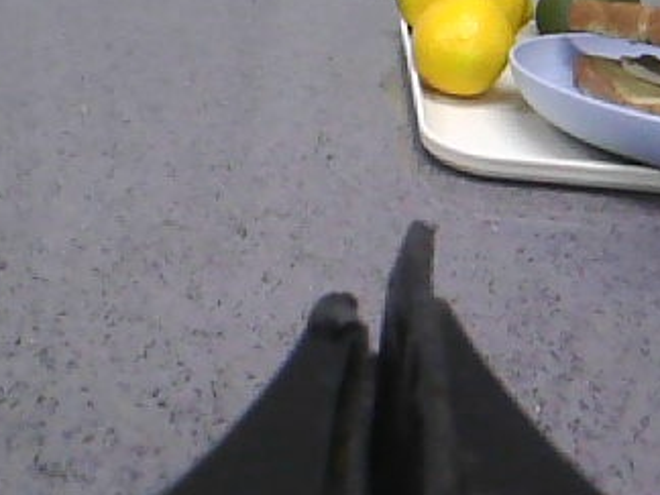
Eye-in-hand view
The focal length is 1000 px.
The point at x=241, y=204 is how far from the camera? 41.2 cm
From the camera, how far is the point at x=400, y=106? 54.1 cm
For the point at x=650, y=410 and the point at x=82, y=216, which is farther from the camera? the point at x=82, y=216
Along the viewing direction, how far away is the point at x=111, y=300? 33.8 cm
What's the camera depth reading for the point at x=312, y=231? 39.6 cm
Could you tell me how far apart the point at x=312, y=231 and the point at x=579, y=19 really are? 24.8 cm
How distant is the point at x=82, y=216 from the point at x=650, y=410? 21.7 cm
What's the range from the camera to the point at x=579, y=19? 55.1 cm
